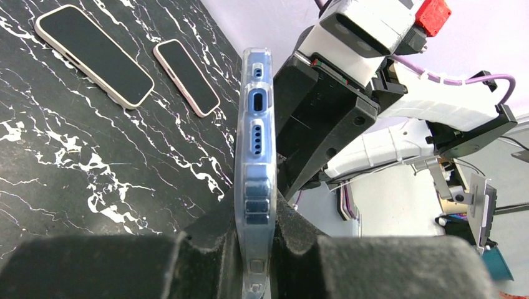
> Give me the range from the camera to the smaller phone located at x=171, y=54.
494 mm
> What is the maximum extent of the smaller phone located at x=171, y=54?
152 mm
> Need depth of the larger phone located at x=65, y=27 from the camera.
348 mm
